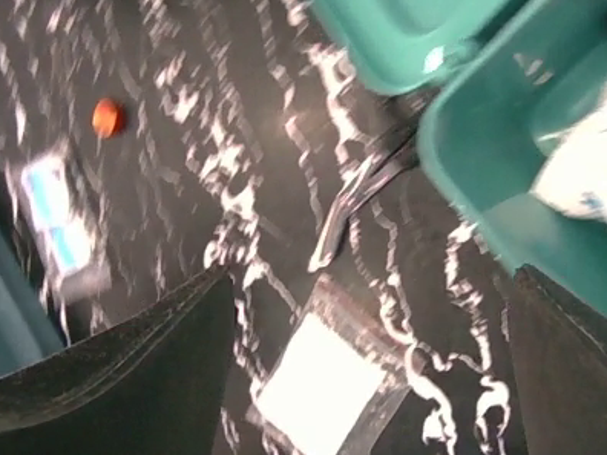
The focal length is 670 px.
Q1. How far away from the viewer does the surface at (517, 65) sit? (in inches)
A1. 10.0 inches.

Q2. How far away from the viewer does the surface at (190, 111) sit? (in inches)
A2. 19.0 inches.

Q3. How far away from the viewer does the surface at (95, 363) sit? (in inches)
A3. 3.6 inches.

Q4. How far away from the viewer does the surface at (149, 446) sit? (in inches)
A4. 3.8 inches.

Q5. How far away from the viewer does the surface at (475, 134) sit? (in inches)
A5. 10.9 inches.

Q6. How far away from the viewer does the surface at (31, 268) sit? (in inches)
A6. 24.7 inches.

